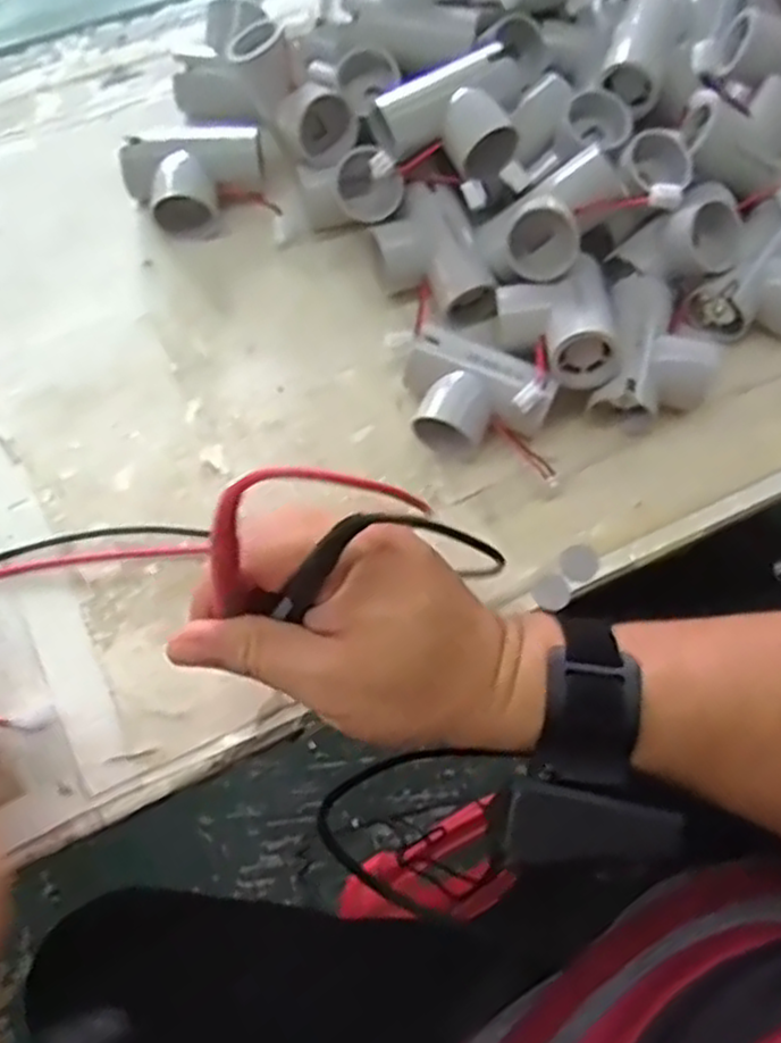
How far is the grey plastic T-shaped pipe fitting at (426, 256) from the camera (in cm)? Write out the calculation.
Edge pixels: (415, 183), (469, 305)
Real size ≈ 7.2 cm
Size in pixels = √((469 - 415)² + (305 - 183)²) = 133 px
Focal length ≈ 820 px
Distance from the camera = focal length × real size / size in pixels = 820 × 7.2 / 133 = 44.4 cm
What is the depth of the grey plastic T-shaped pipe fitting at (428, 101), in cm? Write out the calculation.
Edge pixels: (372, 133), (514, 62)
Real size ≈ 8.1 cm
Size in pixels = √((514 - 372)² + (133 - 62)²) = 159 px
Distance from the camera = focal length × real size / size in pixels = 820 × 8.1 / 159 = 41.8 cm
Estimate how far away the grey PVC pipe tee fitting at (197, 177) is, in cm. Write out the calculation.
Edge pixels: (123, 179), (263, 179)
Real size ≈ 7.7 cm
Size in pixels = 263 - 123 = 140 px
Distance from the camera = focal length × real size / size in pixels = 820 × 7.7 / 140 = 45.1 cm
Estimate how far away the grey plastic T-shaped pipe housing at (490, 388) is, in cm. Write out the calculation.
Edge pixels: (404, 368), (543, 424)
Real size ≈ 7.4 cm
Size in pixels = √((543 - 404)² + (424 - 368)²) = 150 px
Distance from the camera = focal length × real size / size in pixels = 820 × 7.4 / 150 = 40.5 cm
